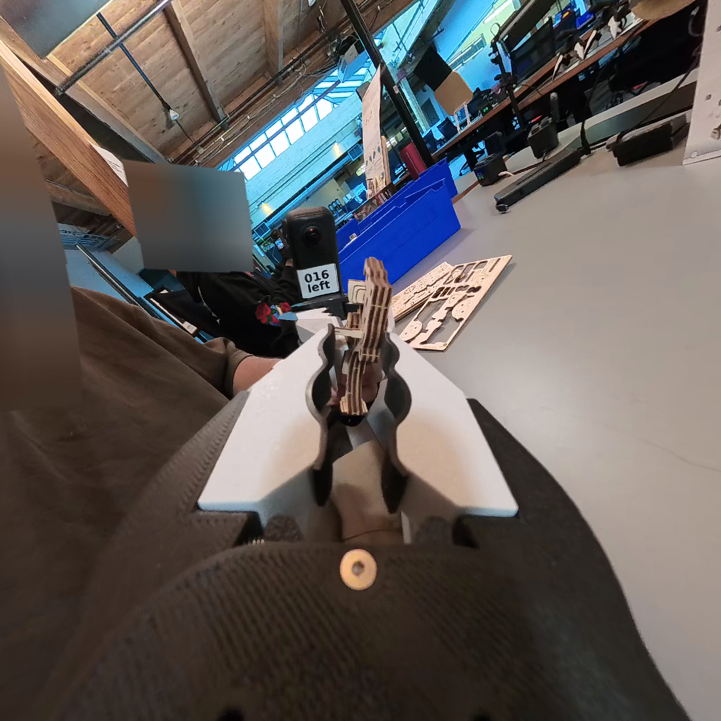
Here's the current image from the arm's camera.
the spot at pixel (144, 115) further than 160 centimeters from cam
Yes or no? yes
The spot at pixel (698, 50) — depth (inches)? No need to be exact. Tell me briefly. Looking through the camera, the spot at pixel (698, 50) is about 48 inches away.
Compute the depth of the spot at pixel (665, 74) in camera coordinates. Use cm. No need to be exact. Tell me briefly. The distance between the lens and the spot at pixel (665, 74) is 142 centimeters.
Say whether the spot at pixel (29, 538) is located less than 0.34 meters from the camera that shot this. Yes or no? yes
